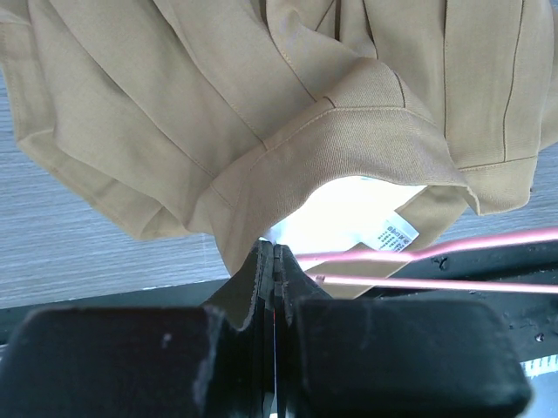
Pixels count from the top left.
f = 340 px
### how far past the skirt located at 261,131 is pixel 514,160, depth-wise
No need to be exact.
Estimated 2 inches.

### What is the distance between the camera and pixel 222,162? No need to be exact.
I'd estimate 9 inches.

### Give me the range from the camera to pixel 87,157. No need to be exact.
I'd estimate 8 inches.

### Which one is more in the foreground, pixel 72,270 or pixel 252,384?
Pixel 252,384, I think.

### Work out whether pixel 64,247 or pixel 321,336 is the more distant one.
That would be pixel 64,247.

